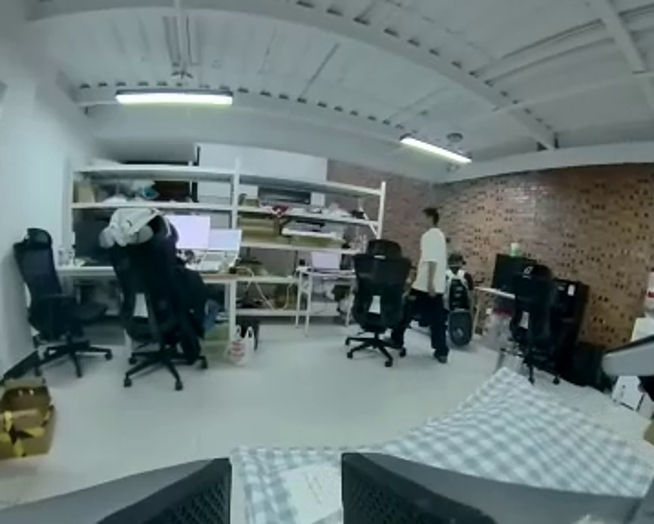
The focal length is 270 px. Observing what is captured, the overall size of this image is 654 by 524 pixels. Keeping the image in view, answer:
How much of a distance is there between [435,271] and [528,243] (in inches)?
72.19

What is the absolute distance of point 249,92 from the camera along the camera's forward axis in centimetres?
310.2

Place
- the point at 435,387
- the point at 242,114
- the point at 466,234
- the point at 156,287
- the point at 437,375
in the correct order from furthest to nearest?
the point at 466,234 > the point at 242,114 > the point at 437,375 > the point at 435,387 > the point at 156,287

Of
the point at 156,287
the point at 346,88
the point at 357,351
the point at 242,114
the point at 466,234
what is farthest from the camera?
the point at 466,234

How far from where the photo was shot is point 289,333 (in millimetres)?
3019

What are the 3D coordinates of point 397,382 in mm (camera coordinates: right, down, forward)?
(605, 970, 2122)

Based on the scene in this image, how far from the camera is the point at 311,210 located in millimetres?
3500

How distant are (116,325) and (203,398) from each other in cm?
187.7

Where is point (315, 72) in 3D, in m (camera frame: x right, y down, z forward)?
(-0.065, -2.020, 2.733)

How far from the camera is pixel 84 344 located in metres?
1.70

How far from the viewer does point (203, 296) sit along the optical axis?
5.636 feet

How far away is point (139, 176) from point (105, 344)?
6.667ft

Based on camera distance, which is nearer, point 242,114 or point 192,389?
point 192,389

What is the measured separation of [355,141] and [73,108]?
148.49 inches

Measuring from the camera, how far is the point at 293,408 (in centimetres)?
157.8

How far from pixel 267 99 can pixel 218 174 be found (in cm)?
116.3

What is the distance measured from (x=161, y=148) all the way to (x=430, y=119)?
3837 millimetres

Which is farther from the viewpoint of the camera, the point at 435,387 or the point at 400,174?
the point at 400,174

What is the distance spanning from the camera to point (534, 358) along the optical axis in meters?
2.52

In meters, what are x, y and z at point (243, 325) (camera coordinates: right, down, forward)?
(-0.721, 0.552, 2.271)

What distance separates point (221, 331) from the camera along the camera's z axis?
2493mm

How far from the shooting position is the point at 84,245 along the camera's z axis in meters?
2.21
